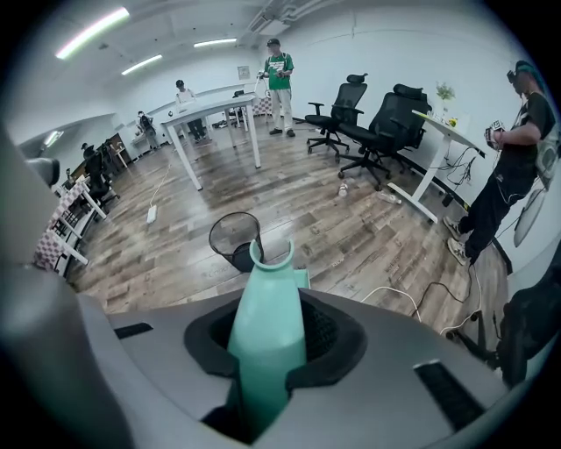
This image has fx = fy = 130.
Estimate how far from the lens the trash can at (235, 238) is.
795 mm

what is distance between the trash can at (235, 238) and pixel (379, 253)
911 mm

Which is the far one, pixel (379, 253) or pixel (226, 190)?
Pixel (226, 190)

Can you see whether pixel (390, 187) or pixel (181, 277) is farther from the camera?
Pixel (390, 187)

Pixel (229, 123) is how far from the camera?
1787 mm

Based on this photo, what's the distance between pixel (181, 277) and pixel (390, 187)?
1867 mm

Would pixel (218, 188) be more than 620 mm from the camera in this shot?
Yes

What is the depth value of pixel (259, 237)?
586 mm

